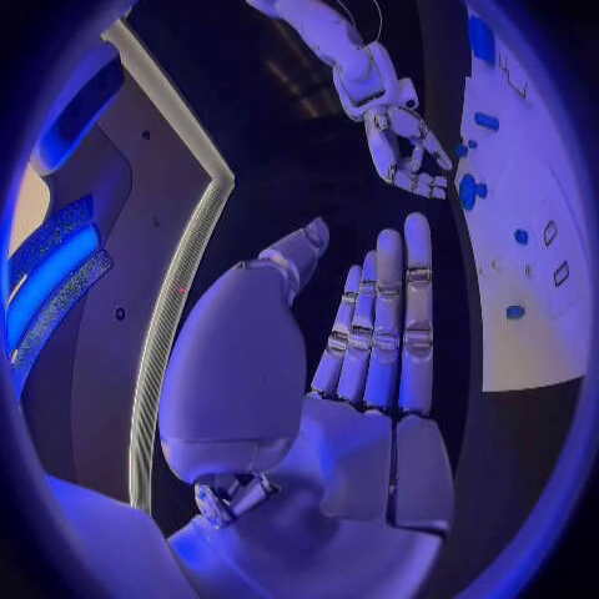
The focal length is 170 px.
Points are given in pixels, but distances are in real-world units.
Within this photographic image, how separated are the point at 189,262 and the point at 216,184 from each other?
0.77 metres

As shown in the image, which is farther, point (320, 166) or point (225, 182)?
point (225, 182)

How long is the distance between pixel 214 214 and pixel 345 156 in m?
1.22

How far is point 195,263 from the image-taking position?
4.054ft

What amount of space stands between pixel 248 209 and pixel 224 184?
0.65 meters

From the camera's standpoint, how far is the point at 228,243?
1.18 meters

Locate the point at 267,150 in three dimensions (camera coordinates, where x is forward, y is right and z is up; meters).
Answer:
(1.360, -0.335, 1.137)

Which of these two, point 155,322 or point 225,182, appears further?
point 225,182

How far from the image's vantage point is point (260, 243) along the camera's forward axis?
3.368 feet

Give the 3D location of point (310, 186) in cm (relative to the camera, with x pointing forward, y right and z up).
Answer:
(102.6, 4.8, 59.6)

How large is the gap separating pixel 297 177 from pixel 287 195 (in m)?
0.15

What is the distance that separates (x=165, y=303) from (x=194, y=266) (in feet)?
1.13

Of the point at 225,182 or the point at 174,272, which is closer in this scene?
the point at 174,272

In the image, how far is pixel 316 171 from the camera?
1.05m

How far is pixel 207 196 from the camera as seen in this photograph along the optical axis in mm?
1395

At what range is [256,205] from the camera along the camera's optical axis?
47.34 inches

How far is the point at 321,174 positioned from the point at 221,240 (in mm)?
871

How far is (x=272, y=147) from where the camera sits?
1.33m

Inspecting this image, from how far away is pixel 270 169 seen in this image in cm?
131.3

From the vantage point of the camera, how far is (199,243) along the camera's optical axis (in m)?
1.28

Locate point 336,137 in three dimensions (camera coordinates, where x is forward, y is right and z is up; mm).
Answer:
(1104, 269, 1032)
